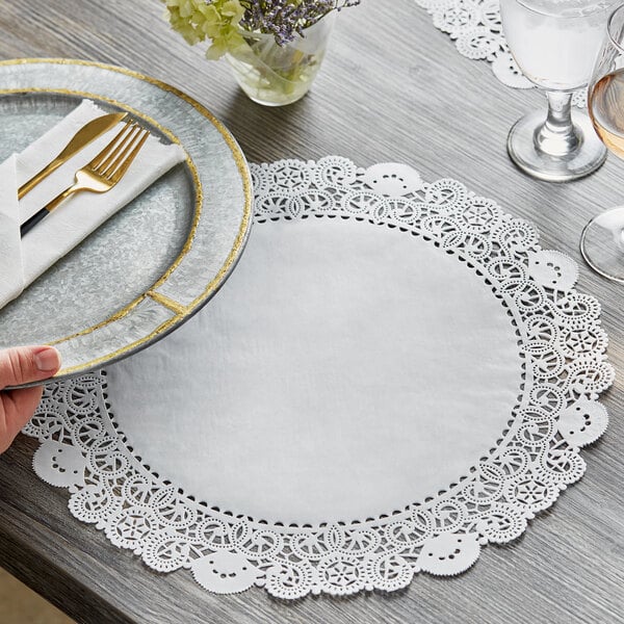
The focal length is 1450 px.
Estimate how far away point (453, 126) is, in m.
1.143
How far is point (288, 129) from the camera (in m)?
1.150
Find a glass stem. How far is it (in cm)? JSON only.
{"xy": [557, 127], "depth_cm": 111.8}
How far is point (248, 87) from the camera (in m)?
1.153
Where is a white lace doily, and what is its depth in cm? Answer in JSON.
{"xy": [408, 523], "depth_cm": 93.1}
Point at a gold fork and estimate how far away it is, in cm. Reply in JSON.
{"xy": [99, 170], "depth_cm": 105.2}
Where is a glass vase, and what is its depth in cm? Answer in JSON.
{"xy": [280, 63], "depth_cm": 112.2}
